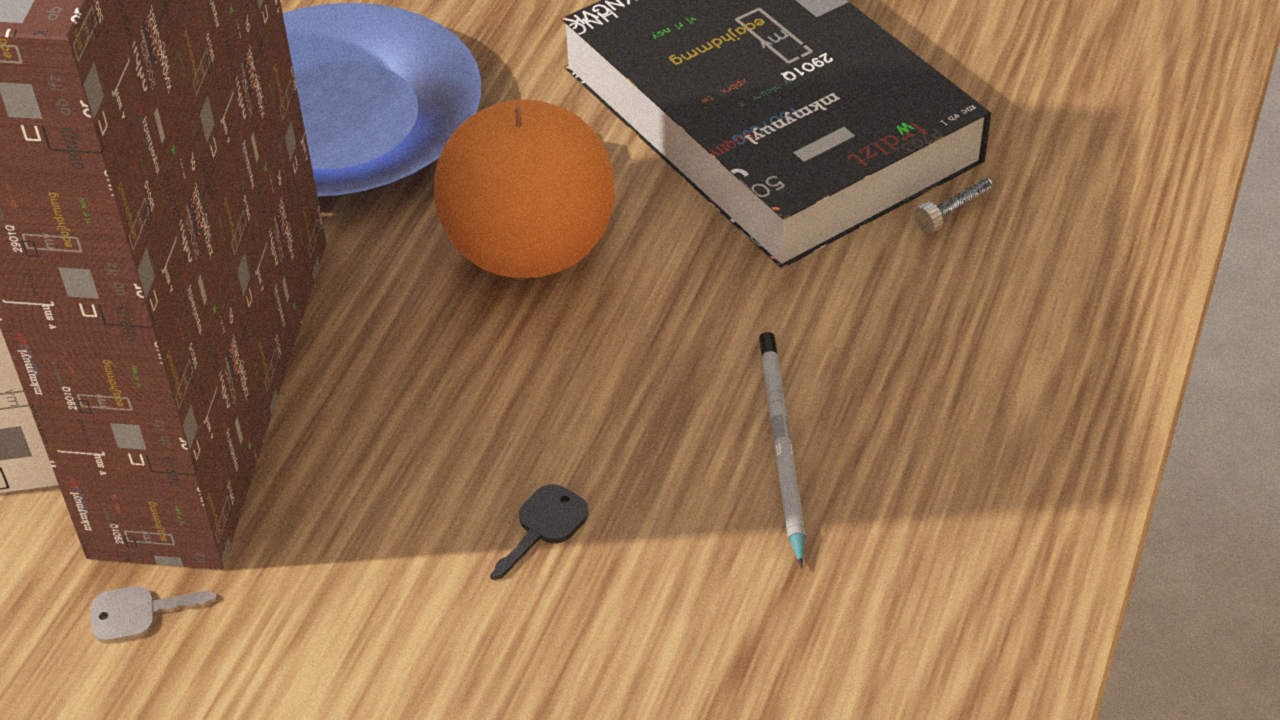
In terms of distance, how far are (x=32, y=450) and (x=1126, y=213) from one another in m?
0.51

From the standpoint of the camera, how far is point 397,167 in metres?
0.97

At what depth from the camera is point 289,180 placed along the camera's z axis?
88.3cm

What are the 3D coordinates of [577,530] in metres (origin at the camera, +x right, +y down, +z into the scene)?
(-0.026, 0.071, 0.835)

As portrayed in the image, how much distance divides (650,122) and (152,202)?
0.34 meters

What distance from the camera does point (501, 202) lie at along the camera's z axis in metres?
0.88

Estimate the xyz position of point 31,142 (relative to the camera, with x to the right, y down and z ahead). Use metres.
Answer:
(-0.199, -0.071, 0.658)

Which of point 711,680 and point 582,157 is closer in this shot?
point 711,680

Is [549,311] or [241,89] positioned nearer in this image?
[241,89]

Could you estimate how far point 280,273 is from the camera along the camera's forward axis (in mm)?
879

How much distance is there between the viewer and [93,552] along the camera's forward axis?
82.6 centimetres

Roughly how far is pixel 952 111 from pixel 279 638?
1.327ft

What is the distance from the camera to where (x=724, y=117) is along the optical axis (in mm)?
961

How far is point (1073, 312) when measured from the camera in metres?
0.91

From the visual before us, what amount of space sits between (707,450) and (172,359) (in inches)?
9.37

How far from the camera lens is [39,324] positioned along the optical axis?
724 mm
